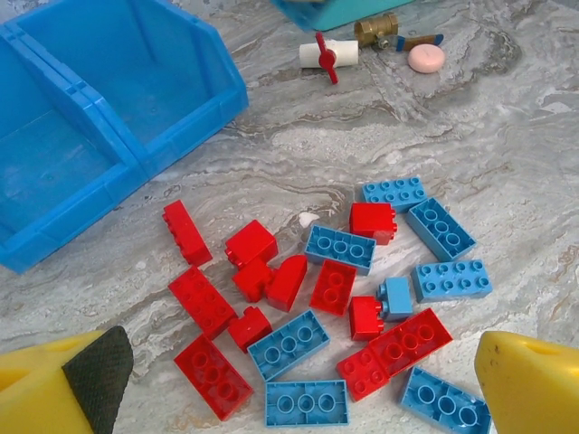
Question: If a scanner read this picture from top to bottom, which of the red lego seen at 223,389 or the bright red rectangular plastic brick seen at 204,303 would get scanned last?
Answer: The red lego.

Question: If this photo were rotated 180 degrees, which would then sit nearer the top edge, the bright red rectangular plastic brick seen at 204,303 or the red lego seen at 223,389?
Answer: The red lego.

